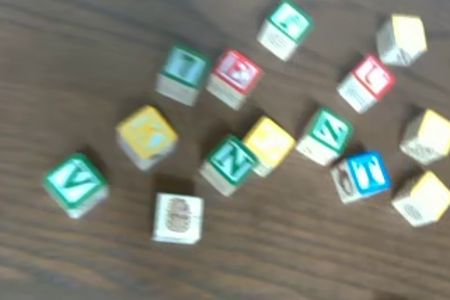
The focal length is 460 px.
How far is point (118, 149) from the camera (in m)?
0.35
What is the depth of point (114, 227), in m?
0.33
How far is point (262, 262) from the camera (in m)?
0.35
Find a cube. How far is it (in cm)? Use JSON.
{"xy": [75, 184], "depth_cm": 30.5}
